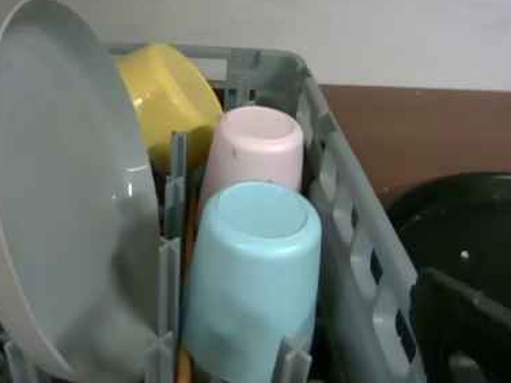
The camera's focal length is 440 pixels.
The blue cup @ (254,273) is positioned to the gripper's right.
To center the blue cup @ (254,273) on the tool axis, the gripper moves 25 millimetres to the right and 68 millimetres down.
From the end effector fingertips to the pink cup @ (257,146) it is 180 millimetres.
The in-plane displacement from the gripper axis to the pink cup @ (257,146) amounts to 36 millimetres to the right and 50 millimetres down.
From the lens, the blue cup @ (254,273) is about 196 millimetres away.
